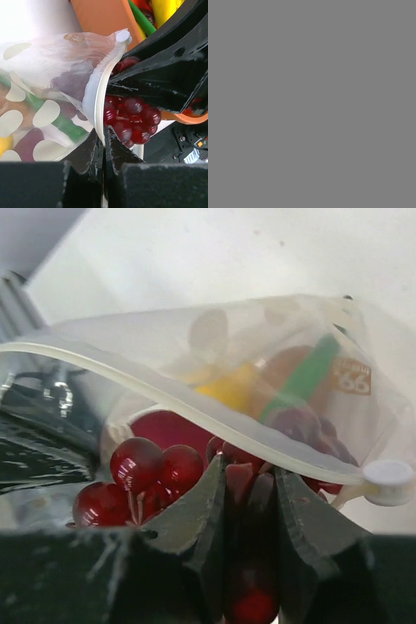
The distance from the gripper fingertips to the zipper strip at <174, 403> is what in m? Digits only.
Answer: 0.042
